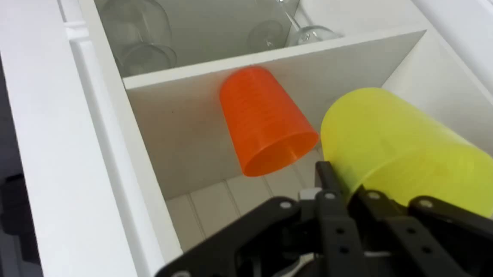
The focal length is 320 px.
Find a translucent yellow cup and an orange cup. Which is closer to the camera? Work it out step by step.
Translucent yellow cup: at (394, 152), depth ≈ 13.8 cm
Orange cup: at (272, 131), depth ≈ 25.1 cm
Comparison: 13.8 < 25.1
Answer: translucent yellow cup
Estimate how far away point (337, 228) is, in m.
0.10
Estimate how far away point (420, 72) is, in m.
0.40
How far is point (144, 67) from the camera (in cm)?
50.9
